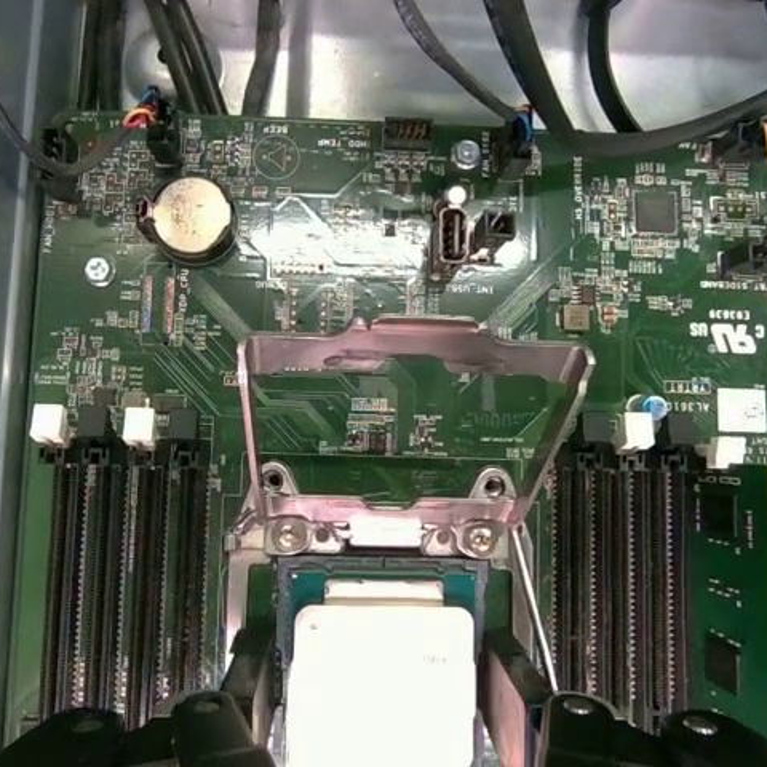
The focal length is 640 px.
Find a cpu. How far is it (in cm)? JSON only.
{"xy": [379, 662], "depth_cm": 14.8}
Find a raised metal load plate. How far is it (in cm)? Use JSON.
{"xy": [411, 416], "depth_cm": 16.2}
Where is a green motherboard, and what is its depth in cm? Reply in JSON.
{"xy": [363, 288], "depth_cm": 16.5}
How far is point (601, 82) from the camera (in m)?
0.18
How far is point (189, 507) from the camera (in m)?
0.15
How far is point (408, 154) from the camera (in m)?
0.17
